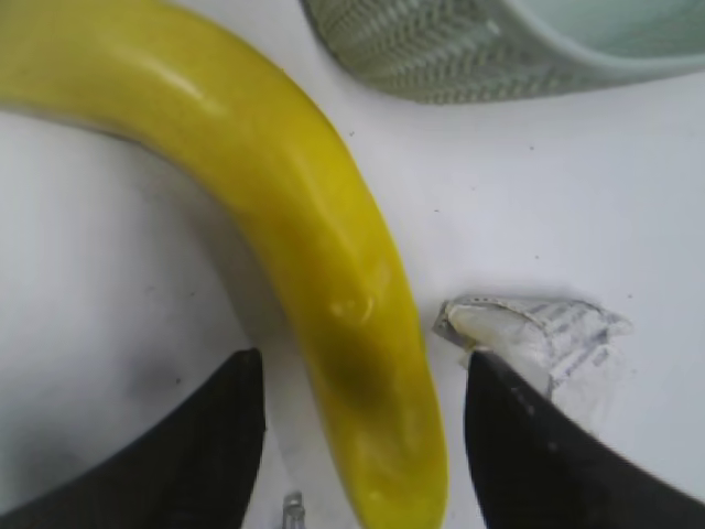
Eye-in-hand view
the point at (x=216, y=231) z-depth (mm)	153
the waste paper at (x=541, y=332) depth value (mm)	150
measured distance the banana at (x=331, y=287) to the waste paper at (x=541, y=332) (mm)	62
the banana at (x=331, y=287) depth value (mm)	132
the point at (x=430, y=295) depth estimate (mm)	182
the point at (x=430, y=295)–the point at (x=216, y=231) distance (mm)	74
